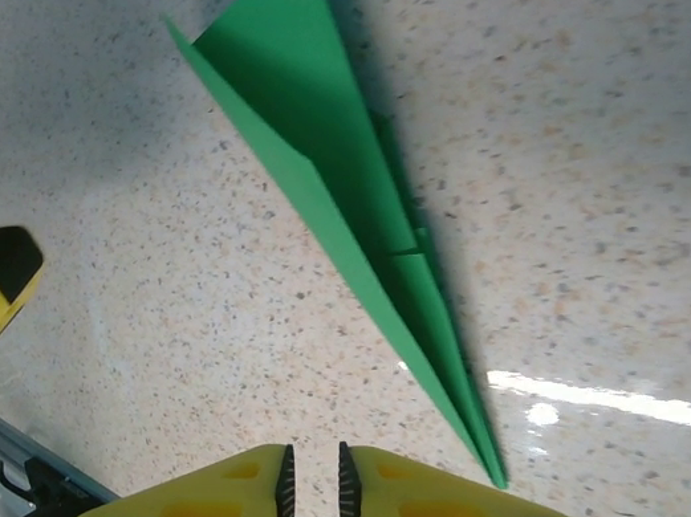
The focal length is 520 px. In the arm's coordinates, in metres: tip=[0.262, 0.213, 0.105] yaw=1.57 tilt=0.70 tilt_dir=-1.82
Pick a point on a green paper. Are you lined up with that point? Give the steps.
Green paper: at (271, 60)
Where the gripper would land, going straight down: (511, 312)
Error right in the image ≈ -0.089 m
Error up in the image ≈ 0.081 m
Image right, in the arm's axes = (cos(yaw), sin(yaw)) = (cos(1.57), sin(1.57)) = (0.001, 1.000)
Image up, in the arm's axes = (-sin(yaw), cos(yaw)) = (-1.000, 0.001)
Move = error right · image right + error up · image up = -0.089 · (0.001, 1.000) + 0.081 · (-1.000, 0.001) = (-0.081, -0.089) m
Target = tip + move = (0.262, 0.213) + (-0.081, -0.089) = (0.181, 0.124) m
Length of the move = √((-0.081)² + (-0.089)²) = 0.120 m
Lined up (within 0.02 m)? 0.120 ≥ 0.02, so no
